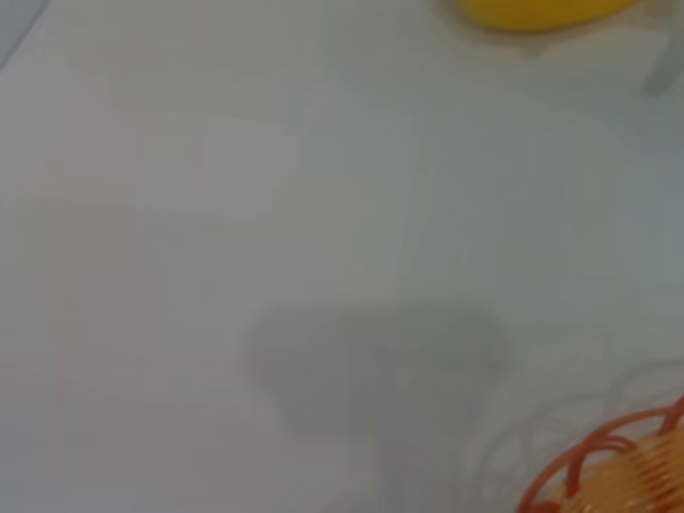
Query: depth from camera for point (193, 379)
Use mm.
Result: 292 millimeters
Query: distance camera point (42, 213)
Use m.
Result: 0.365 meters
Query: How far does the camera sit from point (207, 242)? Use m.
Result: 0.332 meters
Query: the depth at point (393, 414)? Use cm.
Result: 26.6 centimeters
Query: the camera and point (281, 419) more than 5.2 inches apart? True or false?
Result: true
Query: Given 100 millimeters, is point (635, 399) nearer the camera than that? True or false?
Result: false
